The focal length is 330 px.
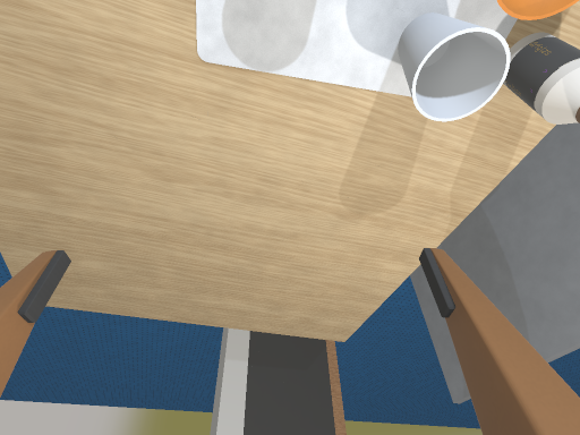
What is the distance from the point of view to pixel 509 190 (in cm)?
80.7

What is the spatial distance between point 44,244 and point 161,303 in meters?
0.243

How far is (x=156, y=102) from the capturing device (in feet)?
1.261

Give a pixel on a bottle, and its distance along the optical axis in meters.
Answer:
(546, 77), 0.302 meters

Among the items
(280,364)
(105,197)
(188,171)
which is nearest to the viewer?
(188,171)

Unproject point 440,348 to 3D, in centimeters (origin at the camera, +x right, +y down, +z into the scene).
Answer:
(42.3, 36.8, 92.2)

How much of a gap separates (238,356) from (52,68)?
1.457 meters

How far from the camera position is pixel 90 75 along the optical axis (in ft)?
1.183

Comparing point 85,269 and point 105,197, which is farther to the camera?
point 85,269

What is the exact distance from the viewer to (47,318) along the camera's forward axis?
230.1cm

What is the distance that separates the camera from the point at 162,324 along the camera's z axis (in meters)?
2.399

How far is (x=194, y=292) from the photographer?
672 mm

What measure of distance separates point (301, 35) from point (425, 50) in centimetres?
13.0

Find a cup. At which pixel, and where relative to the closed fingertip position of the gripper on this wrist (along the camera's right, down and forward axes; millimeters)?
(452, 66), offset (179, -165, 235)

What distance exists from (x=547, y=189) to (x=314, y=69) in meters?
0.649

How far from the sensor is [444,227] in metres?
0.549

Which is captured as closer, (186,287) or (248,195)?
(248,195)

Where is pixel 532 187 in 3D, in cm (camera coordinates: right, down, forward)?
(55.5, -6.9, 74.8)

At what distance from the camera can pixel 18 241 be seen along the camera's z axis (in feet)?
1.802
